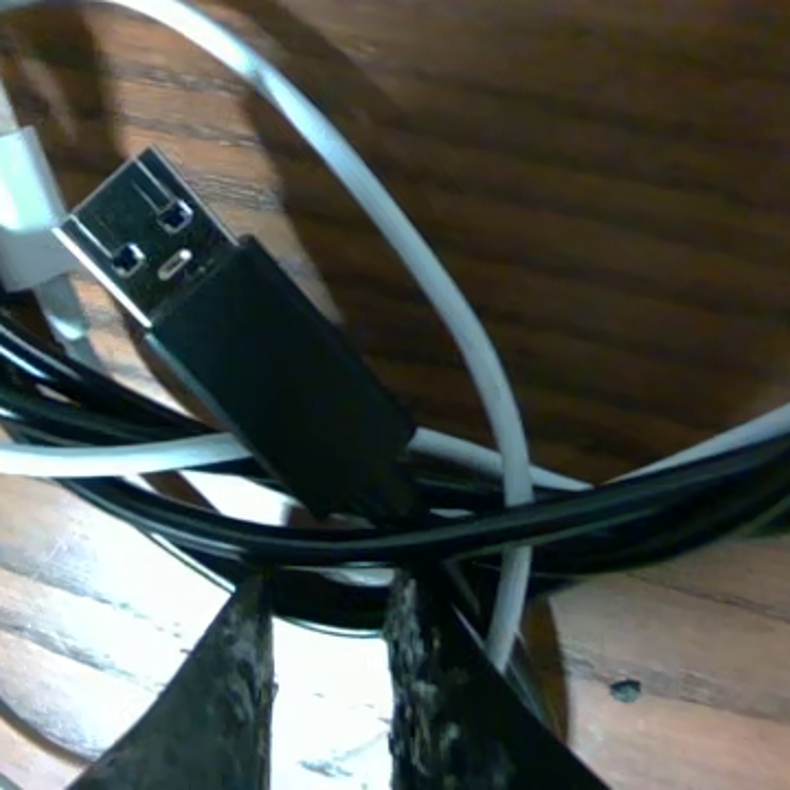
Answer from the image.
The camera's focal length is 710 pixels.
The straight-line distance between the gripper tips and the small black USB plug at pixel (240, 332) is 4.6 cm.
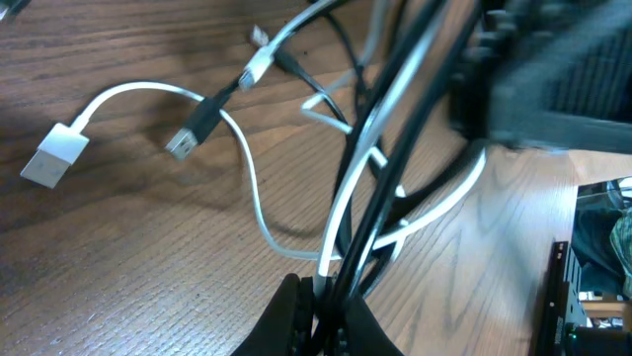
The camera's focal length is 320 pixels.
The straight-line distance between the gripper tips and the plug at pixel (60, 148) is 13.0 cm.
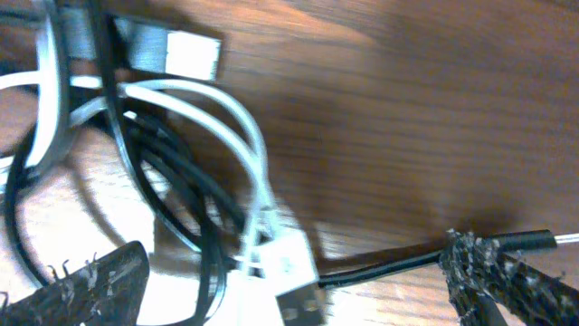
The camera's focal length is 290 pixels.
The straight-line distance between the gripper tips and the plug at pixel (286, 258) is 0.4 cm.
